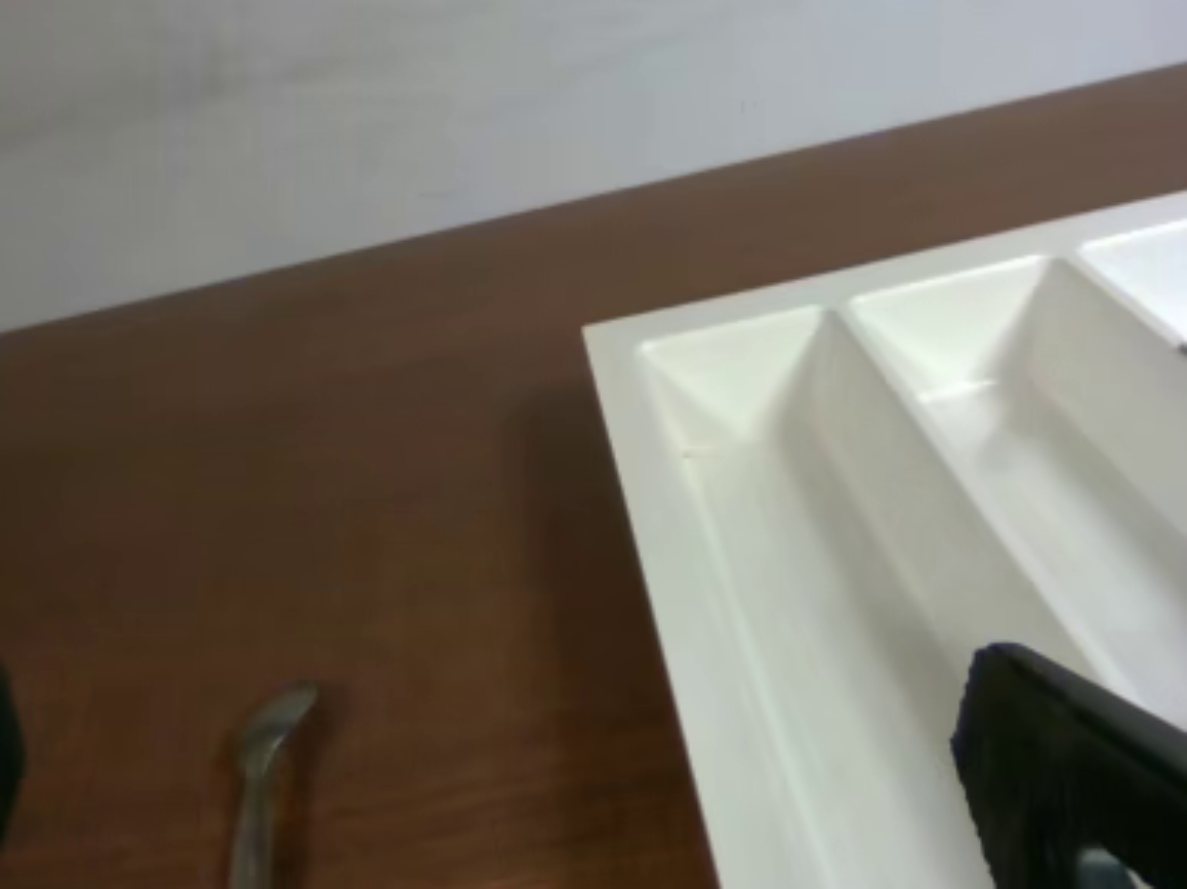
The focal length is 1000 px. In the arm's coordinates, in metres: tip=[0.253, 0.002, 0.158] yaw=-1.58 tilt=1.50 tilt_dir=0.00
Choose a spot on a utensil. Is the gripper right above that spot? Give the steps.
Utensil: pixel (256, 745)
Going straight down, the gripper lands: below the picture
Error right in the picture ≈ -0.113 m
Error up in the picture ≈ 0.141 m
Picture right, in the arm's axes = (cos(yaw), sin(yaw)) = (cos(-1.58), sin(-1.58)) = (-0.009, -1.000)
Picture up, in the arm's axes = (-sin(yaw), cos(yaw)) = (1.000, -0.009)
Move = error right × picture right + error up × picture up = -0.113 × (-0.009, -1.000) + 0.141 × (1.000, -0.009) = (0.142, 0.112) m
Target = tip + move = (0.253, 0.002) + (0.142, 0.112) = (0.395, 0.114) m
Length of the move = √(0.142² + 0.112²) = 0.181 m
Lined up (within 0.02 m)? 0.181 ≥ 0.02, so no
